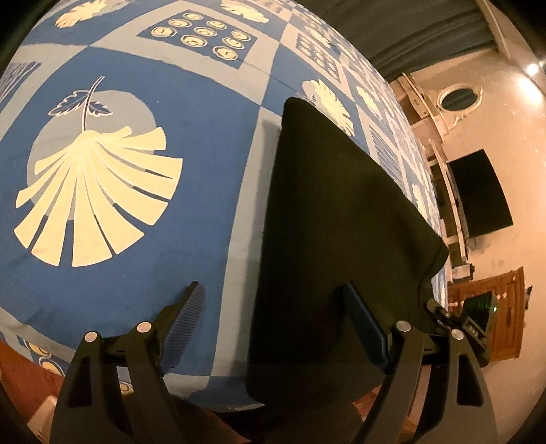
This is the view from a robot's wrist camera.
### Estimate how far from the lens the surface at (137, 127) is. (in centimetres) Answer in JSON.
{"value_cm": 11.6}

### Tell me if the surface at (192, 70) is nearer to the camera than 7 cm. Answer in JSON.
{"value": false}

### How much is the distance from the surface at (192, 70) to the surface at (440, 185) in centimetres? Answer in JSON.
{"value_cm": 223.6}

